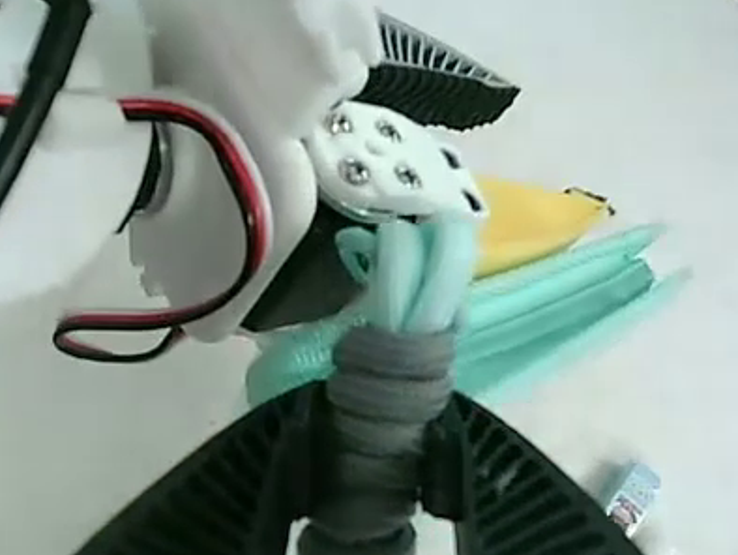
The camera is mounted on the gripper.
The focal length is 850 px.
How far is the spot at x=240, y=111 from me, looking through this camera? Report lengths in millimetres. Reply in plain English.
The camera sees the spot at x=240, y=111 at a depth of 143 mm.

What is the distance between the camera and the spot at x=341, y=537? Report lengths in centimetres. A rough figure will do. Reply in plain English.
Measured from the camera, the spot at x=341, y=537 is 13 cm away.

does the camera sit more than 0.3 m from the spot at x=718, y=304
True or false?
True

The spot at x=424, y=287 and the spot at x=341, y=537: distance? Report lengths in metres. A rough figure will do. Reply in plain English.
The 3D distance between the spot at x=424, y=287 and the spot at x=341, y=537 comes to 0.04 m.

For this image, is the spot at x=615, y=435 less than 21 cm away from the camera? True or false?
False

